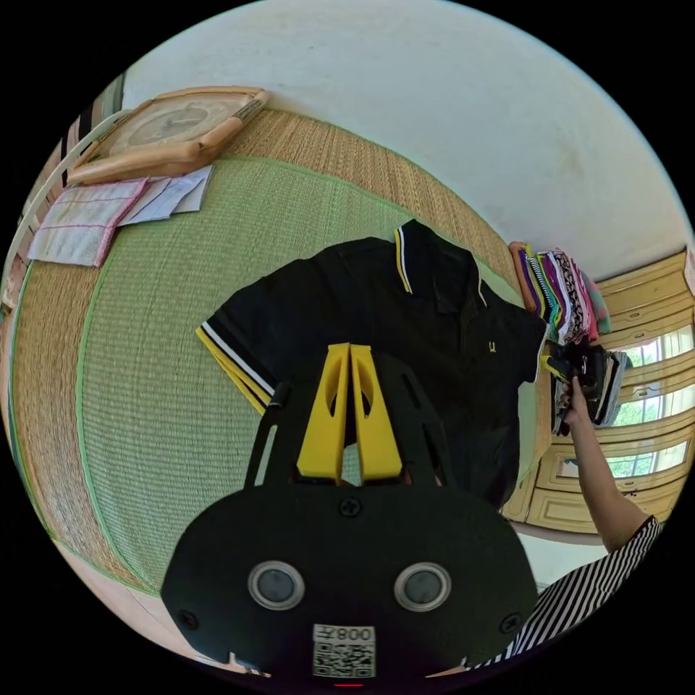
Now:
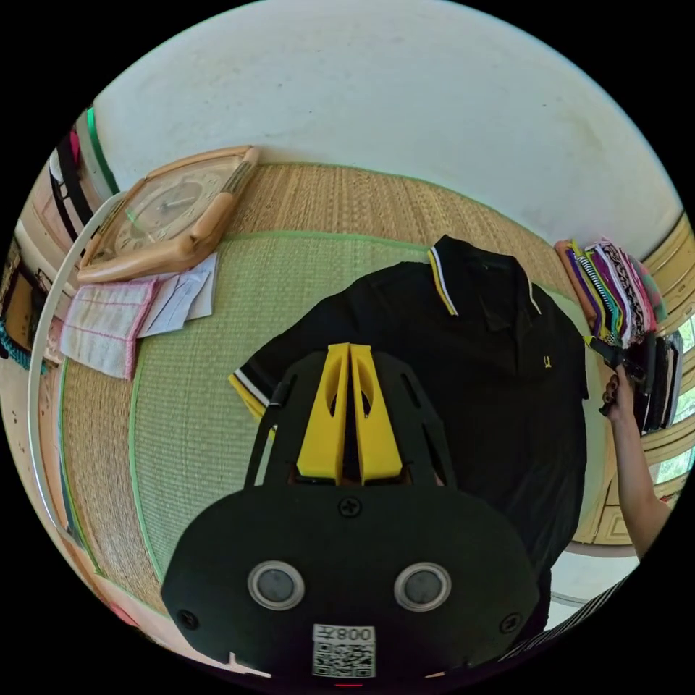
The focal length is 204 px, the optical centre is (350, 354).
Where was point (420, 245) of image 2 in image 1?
[390, 202]
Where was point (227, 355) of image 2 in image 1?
[207, 245]
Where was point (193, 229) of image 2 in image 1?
[202, 138]
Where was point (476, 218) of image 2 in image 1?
[442, 198]
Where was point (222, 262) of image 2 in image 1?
[215, 173]
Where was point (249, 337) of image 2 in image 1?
[231, 232]
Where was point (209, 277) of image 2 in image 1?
[202, 182]
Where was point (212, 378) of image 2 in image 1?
[187, 263]
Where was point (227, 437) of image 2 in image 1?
[192, 318]
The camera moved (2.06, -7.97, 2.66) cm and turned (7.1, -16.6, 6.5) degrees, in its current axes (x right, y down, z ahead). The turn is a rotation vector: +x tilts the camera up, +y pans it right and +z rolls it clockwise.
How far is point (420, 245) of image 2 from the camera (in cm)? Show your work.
Same point in image 1: (390, 202)
Lens distortion: too large to triangulate
Depth by eye: about 28.2 cm
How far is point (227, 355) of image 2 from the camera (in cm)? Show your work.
Same point in image 1: (207, 245)
Lens distortion: too large to triangulate
Depth by eye: about 19.4 cm
